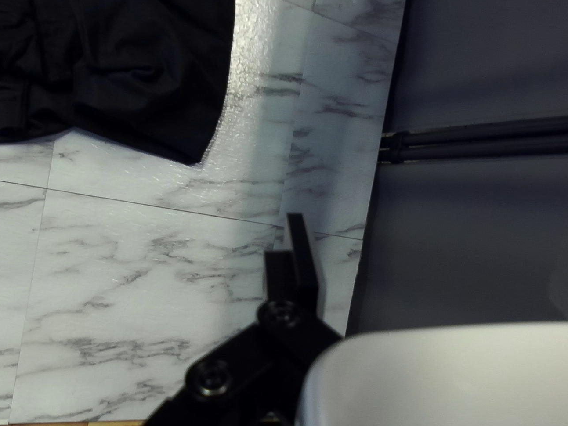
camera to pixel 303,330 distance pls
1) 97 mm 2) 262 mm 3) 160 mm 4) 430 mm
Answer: 1)
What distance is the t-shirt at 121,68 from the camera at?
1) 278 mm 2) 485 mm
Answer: 2)
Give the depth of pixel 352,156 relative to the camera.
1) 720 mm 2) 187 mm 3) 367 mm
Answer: 1)
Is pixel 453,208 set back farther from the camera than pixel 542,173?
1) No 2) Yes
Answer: 2)
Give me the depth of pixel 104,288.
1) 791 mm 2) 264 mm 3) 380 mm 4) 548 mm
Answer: 4)
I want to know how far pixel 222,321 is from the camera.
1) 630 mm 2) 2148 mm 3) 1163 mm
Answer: 1)
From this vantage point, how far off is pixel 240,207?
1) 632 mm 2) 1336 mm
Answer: 1)
